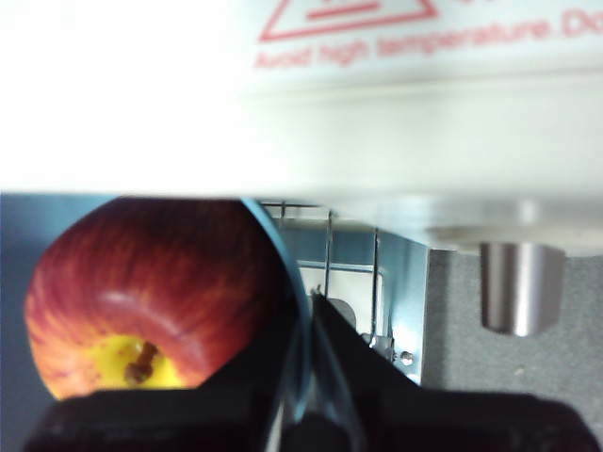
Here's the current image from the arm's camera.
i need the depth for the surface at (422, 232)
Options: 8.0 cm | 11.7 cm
11.7 cm
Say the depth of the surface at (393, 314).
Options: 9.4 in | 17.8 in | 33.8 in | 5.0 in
9.4 in
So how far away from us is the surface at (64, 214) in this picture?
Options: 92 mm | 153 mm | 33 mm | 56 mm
153 mm
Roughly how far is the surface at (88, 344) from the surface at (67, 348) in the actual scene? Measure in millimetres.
5 mm
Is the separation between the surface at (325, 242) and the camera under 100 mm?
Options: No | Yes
No
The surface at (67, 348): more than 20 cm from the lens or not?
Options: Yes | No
No
